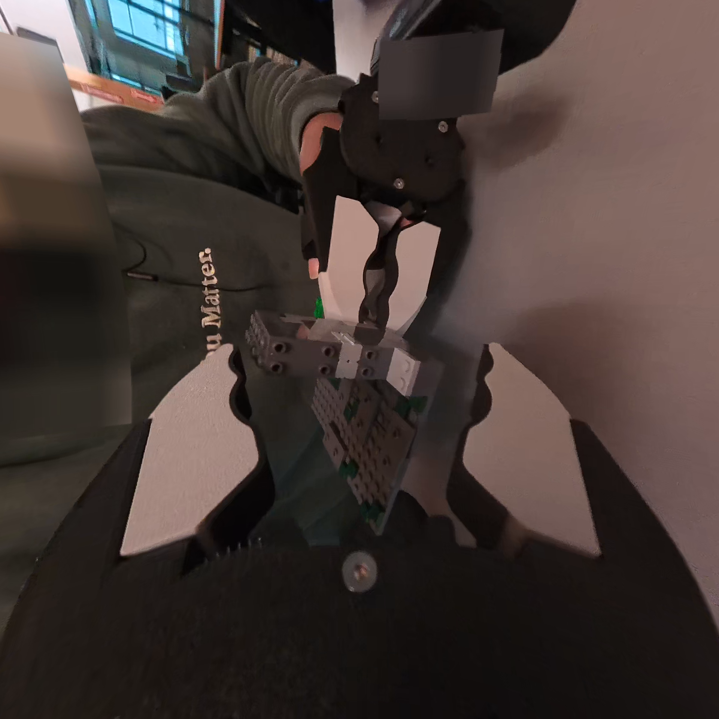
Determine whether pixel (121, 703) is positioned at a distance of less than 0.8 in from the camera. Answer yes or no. No.
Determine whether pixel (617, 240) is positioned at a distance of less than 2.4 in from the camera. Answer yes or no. No.
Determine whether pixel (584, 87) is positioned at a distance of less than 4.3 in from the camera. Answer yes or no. No.
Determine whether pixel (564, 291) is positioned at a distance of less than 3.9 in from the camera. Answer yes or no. No.
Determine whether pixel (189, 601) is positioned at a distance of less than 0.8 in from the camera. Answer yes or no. No.
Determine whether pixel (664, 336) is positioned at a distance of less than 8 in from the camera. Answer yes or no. Yes.
